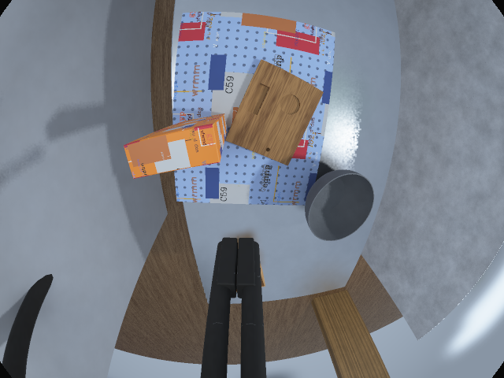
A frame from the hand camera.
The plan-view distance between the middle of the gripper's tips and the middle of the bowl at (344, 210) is 0.24 metres.
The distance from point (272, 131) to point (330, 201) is 0.22 metres.
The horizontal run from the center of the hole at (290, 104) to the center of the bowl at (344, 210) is 0.22 metres.
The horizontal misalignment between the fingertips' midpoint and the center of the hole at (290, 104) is 0.13 metres.
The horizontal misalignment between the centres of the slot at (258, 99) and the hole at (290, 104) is 0.06 metres.
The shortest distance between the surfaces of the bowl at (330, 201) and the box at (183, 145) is 0.19 metres.
